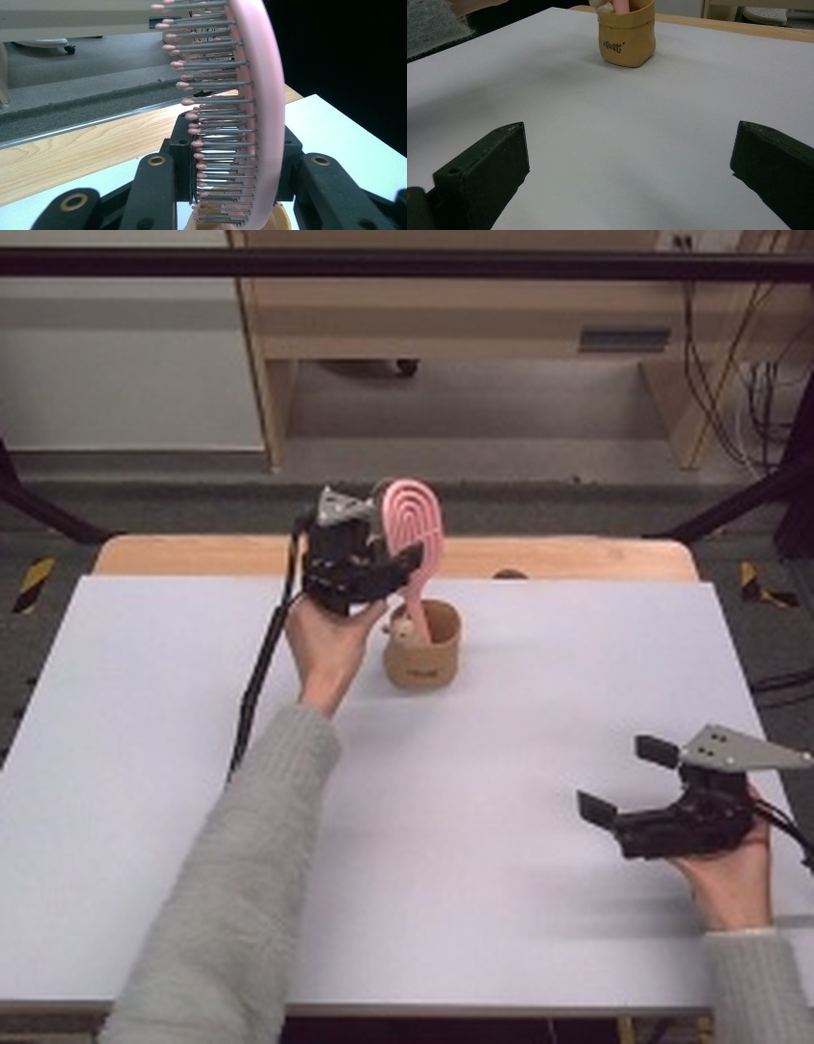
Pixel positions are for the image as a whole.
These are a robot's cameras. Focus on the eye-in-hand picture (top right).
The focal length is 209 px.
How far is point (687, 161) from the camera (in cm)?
17.4
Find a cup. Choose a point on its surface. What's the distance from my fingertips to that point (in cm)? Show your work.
Where the fingertips would meet: pixel (626, 126), depth ≈ 11.2 cm
Cup: pixel (627, 40), depth ≈ 27.5 cm
Forward = object depth - fingertip depth = 27.5 - 11.2 = 16.3 cm
Right of the fingertips ≈ 1.4 cm
Down from the fingertips ≈ -10.4 cm
Total distance = √(forward² + right² + down²) = √(16.3² + 1.4² + (-10.4)²) = 19.4 cm
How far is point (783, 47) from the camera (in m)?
0.278
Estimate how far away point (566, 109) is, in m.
0.254
